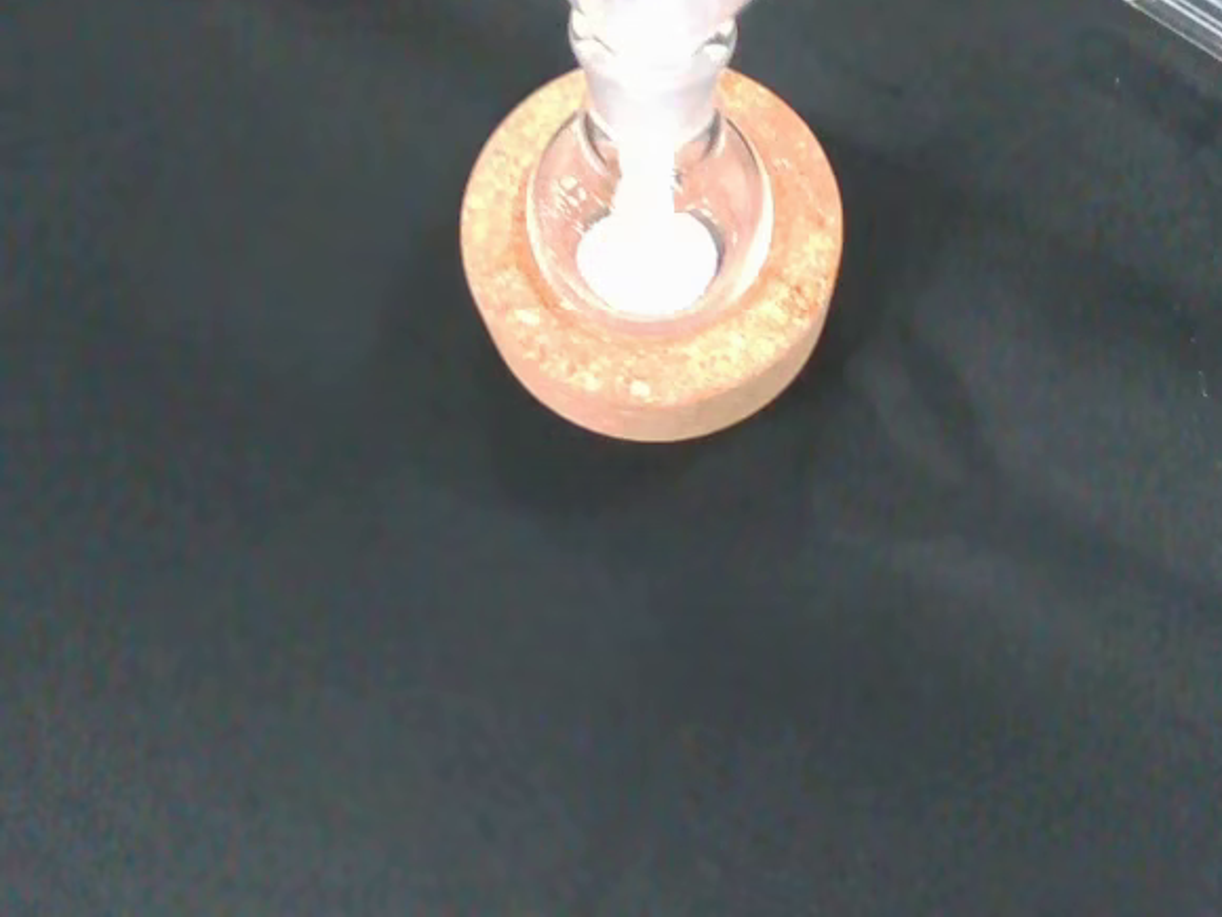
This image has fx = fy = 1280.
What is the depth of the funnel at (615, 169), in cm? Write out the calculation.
Real size ≈ 7.2 cm
Edges: (480, 166), (832, 175)
Size in pixels = √((832 − 480)² + (175 − 166)²) = 352 px
Depth = focal length × real size ÷ size in pixels = 1280 × 7.2 ÷ 352 = 26.2 cm
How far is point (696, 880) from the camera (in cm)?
25.2
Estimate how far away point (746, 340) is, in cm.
25.2
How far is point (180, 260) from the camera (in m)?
0.29
